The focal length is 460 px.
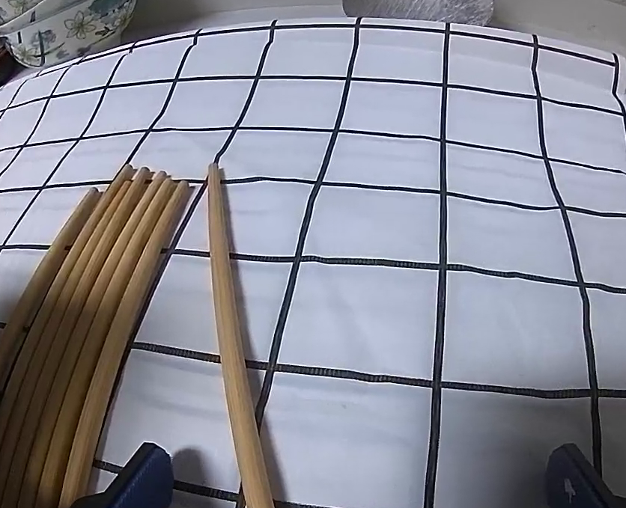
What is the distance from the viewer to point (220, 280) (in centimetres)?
14.6

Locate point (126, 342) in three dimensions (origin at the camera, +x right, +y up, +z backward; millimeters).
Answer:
(-59, -26, -136)

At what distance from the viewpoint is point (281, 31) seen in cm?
23.6

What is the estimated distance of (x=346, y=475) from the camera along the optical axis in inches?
4.09

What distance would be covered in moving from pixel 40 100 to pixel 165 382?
0.766 feet

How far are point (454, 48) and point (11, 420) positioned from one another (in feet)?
0.821

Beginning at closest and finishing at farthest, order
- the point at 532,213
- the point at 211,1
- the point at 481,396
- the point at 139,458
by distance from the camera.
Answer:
the point at 139,458, the point at 481,396, the point at 532,213, the point at 211,1

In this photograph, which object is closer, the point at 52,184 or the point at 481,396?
the point at 481,396

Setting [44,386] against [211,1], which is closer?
[44,386]

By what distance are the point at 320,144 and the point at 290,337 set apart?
0.095m

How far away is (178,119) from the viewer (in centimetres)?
22.0

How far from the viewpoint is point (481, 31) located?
8.43 inches

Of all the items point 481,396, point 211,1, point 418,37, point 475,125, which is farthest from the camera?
point 211,1

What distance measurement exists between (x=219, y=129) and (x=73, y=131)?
95 millimetres

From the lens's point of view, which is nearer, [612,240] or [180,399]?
[180,399]

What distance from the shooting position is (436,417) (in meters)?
0.111

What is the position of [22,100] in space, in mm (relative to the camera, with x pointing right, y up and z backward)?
(-199, 113, -258)

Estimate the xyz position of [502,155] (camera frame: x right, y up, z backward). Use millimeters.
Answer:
(80, 45, -184)

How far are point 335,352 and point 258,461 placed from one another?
0.038m

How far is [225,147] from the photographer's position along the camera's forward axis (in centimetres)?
20.0

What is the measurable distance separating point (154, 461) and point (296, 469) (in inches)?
1.41

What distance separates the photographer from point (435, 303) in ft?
0.440

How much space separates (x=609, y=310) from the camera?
0.124 meters
